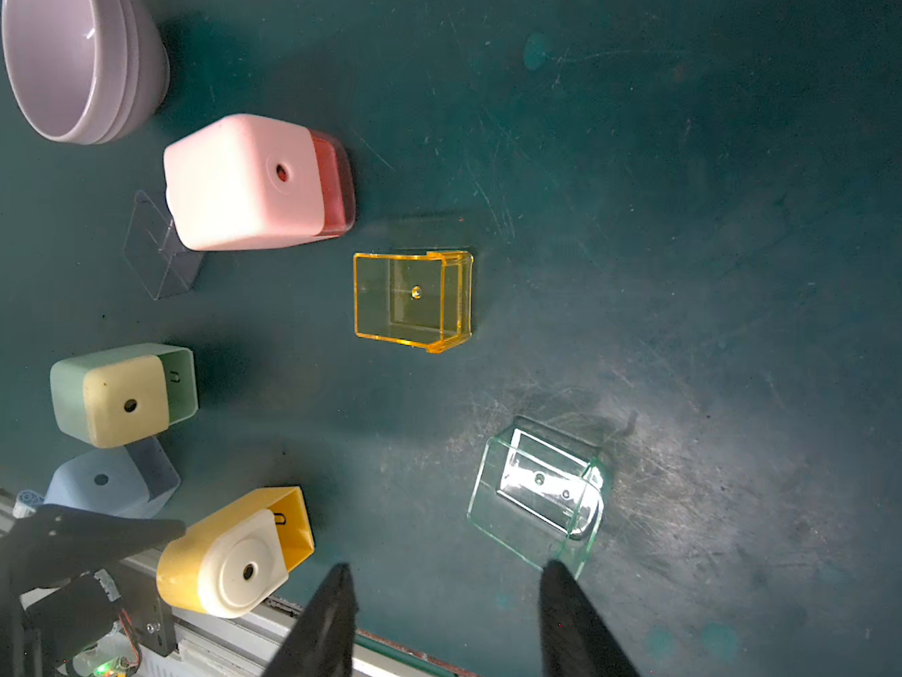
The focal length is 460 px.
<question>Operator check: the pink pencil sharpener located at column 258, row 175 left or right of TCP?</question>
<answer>Left.</answer>
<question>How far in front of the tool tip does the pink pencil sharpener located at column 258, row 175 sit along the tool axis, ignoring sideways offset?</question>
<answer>Around 16.5 centimeters.</answer>
